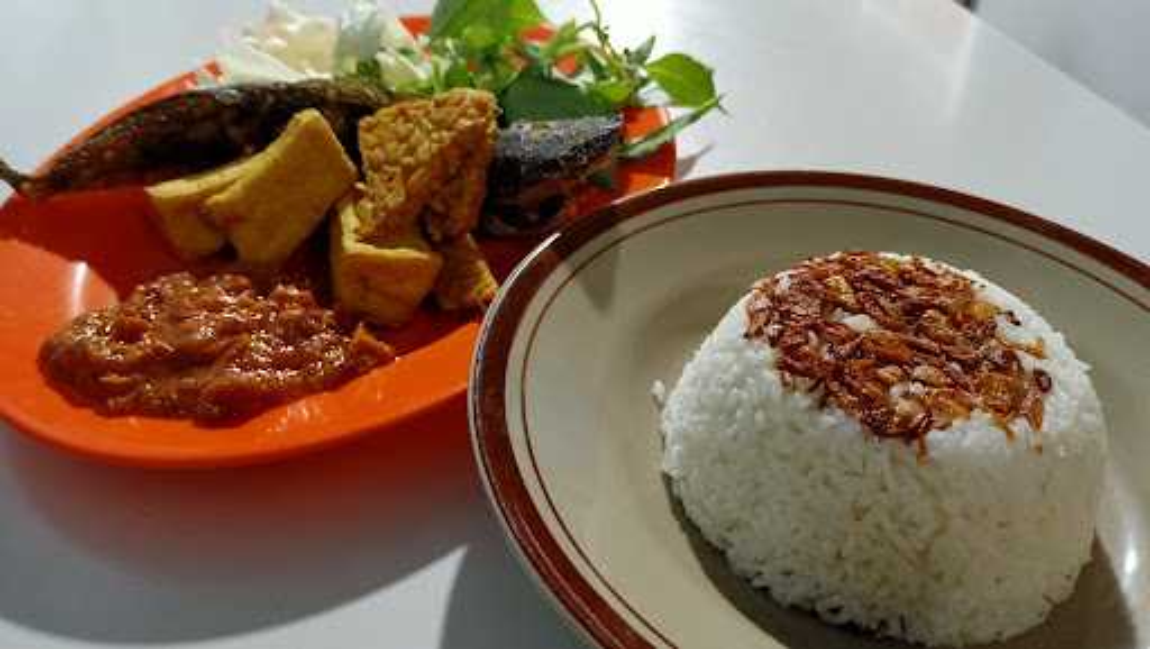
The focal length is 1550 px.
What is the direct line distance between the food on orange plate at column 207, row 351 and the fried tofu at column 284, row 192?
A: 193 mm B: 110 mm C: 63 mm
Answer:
C: 63 mm
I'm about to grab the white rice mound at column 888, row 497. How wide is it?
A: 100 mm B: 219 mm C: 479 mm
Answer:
A: 100 mm
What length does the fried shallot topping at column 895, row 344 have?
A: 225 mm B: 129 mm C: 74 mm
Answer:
C: 74 mm
